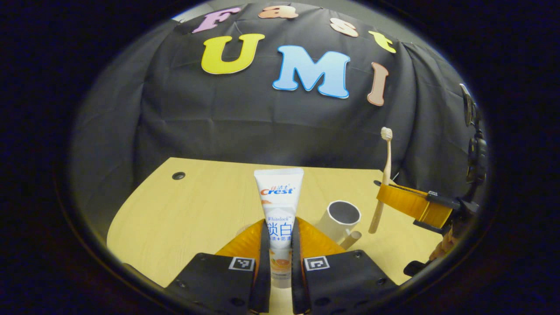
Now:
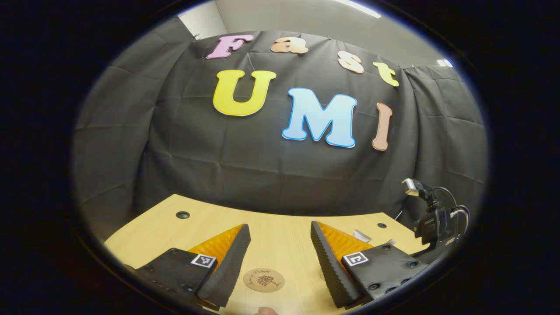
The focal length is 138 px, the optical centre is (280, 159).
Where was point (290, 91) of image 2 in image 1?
[280, 48]
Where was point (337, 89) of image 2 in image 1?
[330, 48]
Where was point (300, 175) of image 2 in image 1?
[293, 125]
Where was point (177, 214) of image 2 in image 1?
[173, 176]
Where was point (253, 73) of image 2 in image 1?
[240, 37]
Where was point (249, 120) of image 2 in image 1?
[238, 76]
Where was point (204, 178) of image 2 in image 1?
[198, 137]
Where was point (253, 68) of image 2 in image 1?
[240, 32]
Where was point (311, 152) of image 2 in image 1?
[303, 102]
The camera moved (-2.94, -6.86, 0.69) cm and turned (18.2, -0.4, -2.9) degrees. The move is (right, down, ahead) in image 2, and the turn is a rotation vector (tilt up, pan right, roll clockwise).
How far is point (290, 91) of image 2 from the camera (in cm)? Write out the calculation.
Match in image 1: (280, 48)
Lens distortion: too large to triangulate
Estimated depth ≈ 74.0 cm
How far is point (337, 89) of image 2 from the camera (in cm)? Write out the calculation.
Match in image 1: (330, 48)
Lens distortion: too large to triangulate
Estimated depth ≈ 73.2 cm
